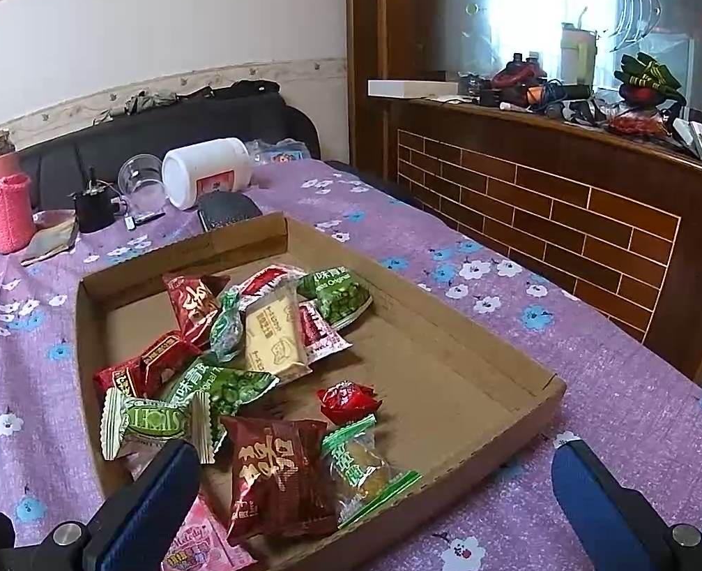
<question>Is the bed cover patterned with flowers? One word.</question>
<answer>Yes</answer>
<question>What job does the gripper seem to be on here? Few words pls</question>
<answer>picking or sorting wrapped snacks</answer>
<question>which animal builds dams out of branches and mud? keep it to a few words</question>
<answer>the beaver</answer>
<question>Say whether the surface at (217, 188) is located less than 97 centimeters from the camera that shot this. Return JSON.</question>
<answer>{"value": true}</answer>
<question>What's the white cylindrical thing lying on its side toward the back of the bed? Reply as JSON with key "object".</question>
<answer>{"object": "white plastic tub"}</answer>
